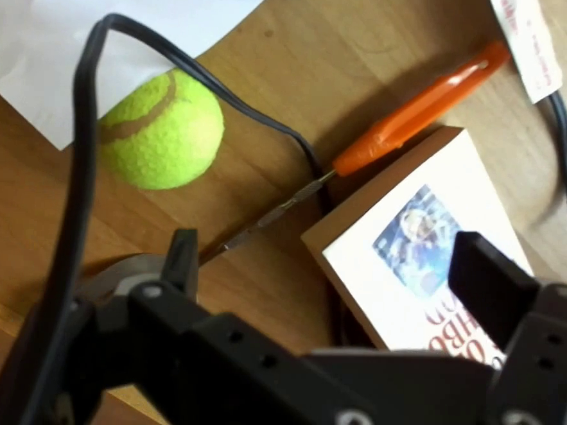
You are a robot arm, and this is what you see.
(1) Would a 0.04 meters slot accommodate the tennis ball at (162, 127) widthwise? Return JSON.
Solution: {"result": false}
